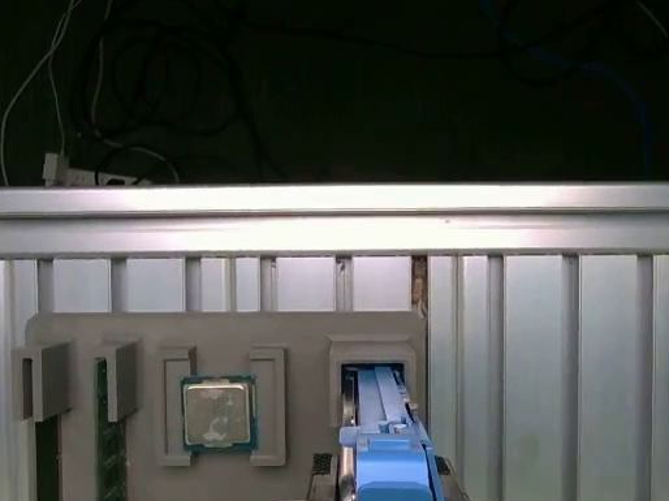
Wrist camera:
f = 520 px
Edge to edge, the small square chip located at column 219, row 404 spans 1.4 in.
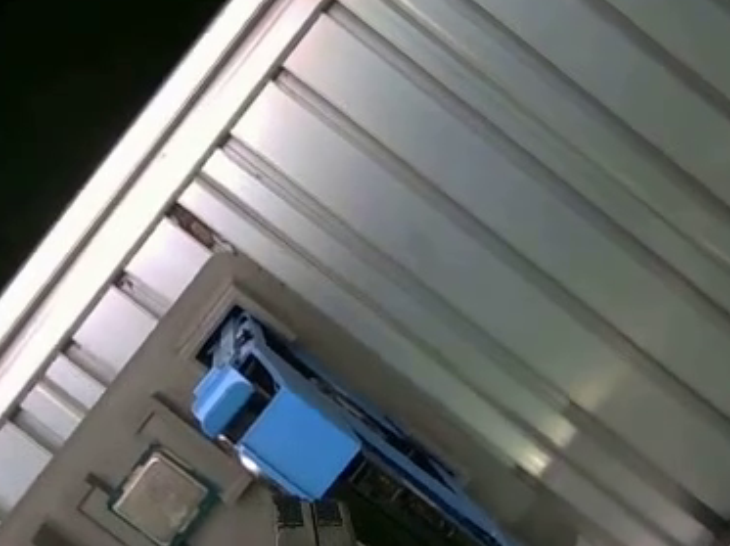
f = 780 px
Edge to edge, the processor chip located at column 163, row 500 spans 1.4 in.
